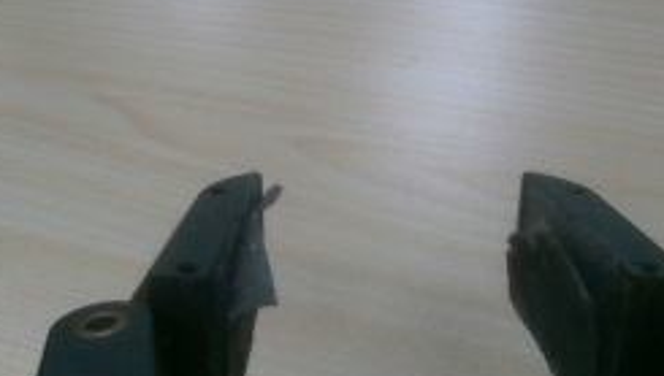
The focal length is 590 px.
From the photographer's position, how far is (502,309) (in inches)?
6.16

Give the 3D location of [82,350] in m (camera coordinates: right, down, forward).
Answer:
(-0.027, 0.018, 0.064)

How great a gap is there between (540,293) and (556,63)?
176 mm

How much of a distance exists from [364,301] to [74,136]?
0.128m

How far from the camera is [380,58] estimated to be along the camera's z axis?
0.817ft

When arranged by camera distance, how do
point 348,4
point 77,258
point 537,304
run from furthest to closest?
point 348,4 > point 77,258 > point 537,304

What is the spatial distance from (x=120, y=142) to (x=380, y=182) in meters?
0.096

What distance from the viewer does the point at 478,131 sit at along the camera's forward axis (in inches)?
8.30

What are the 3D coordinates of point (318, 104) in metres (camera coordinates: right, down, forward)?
(-0.005, -0.032, 0.226)

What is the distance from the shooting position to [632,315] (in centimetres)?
7.1

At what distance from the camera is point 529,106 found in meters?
0.220

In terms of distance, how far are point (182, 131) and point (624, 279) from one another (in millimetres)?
175

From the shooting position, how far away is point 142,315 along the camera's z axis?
69mm

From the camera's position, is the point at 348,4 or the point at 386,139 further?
the point at 348,4

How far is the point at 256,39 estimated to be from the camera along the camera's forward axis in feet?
0.863

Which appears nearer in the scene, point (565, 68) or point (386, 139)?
point (386, 139)

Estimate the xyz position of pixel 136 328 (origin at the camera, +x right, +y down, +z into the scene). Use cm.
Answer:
(-2.2, 1.6, 6.7)

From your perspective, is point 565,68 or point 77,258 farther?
point 565,68

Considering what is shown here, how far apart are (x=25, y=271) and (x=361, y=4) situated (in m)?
0.190

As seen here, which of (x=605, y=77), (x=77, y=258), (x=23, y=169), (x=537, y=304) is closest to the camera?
(x=537, y=304)

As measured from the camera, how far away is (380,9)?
27.9cm

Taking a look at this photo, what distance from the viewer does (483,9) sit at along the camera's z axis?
0.905ft

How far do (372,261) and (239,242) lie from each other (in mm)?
88
